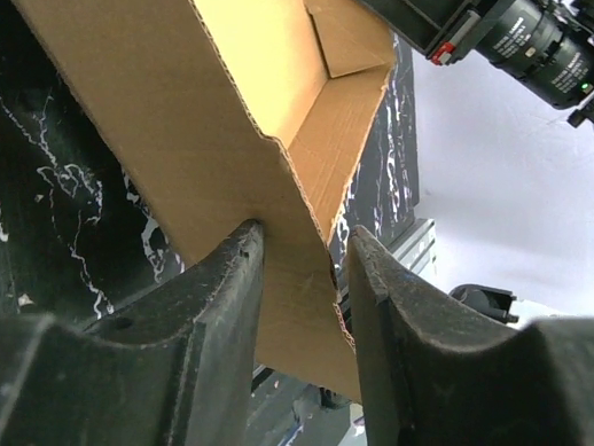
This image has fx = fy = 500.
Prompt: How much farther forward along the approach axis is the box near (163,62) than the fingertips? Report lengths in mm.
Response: 25 millimetres.

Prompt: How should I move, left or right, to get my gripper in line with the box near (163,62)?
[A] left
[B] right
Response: A

